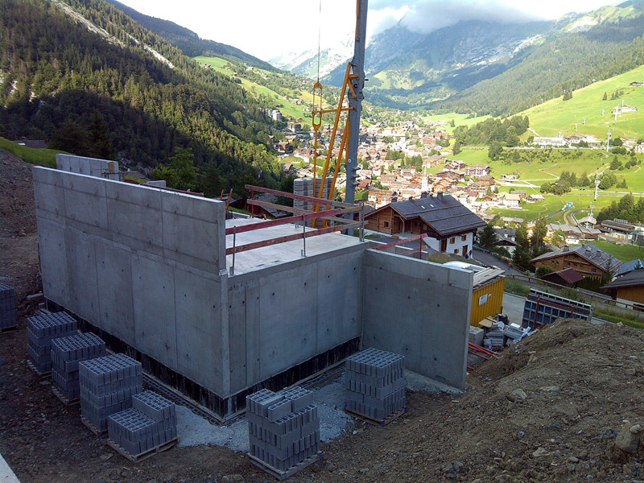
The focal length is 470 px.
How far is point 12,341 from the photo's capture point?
14.2 metres

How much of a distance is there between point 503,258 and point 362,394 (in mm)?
44260

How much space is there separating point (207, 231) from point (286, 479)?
5.09 metres

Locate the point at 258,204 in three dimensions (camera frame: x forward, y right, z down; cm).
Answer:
(1583, -212, -126)

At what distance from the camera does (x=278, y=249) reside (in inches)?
500

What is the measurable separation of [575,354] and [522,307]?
39.2 feet

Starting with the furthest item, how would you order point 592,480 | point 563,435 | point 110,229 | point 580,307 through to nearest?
point 580,307
point 110,229
point 563,435
point 592,480

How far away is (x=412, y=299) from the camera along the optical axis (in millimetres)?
12789

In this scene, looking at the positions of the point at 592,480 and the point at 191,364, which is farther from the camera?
the point at 191,364

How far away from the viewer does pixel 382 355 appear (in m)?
11.2

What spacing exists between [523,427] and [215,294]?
21.0ft

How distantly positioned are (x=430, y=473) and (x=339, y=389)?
4.63 metres

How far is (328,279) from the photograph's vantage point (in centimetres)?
1256

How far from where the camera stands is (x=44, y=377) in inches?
478

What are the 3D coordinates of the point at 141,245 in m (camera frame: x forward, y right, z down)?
(11.88, -4.56, 0.09)

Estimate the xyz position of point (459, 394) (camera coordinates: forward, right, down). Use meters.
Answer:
(11.94, 3.48, 3.87)

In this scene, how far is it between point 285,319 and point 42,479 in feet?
18.6

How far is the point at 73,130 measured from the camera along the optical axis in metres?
43.0

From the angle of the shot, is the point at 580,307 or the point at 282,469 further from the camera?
the point at 580,307

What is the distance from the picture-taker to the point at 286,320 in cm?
1156

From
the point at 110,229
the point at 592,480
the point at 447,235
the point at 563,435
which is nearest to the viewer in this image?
the point at 592,480

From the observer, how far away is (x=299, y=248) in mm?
12945

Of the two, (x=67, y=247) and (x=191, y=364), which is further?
(x=67, y=247)
